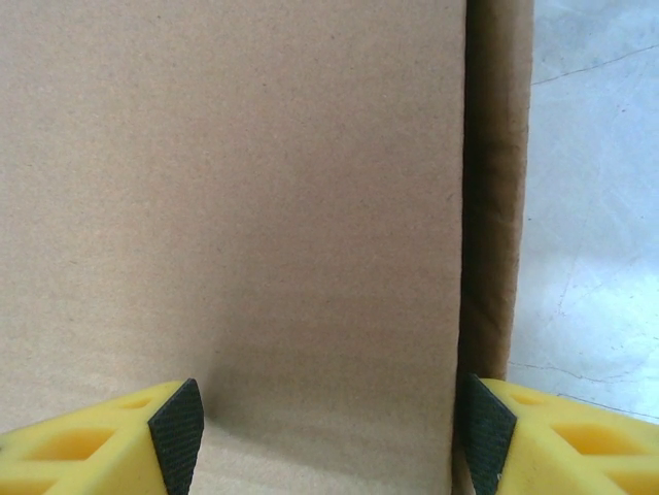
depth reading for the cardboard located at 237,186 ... 9.6 centimeters
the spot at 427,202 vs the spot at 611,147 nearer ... The spot at 427,202
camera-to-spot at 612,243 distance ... 12.5 centimeters
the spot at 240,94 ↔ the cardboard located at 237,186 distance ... 2.1 centimeters
